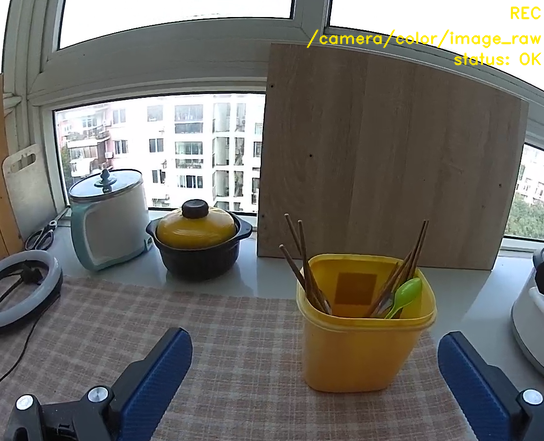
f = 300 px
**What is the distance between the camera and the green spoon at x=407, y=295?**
307 mm.

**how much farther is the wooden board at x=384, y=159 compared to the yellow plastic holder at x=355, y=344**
255 mm.

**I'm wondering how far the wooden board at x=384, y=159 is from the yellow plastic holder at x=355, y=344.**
369 mm.

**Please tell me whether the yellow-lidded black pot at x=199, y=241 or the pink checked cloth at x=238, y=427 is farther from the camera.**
The yellow-lidded black pot.

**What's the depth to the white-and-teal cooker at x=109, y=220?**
507 mm.

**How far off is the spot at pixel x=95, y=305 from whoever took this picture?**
441 mm.

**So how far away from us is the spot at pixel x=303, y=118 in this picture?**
510 mm.

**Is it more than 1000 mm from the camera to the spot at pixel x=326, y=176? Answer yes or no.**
No.

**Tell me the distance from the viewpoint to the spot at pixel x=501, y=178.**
500 mm.

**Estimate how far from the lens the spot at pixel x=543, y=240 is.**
668 mm.

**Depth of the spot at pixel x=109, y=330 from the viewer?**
395 mm.

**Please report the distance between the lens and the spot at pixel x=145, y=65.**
523 mm.

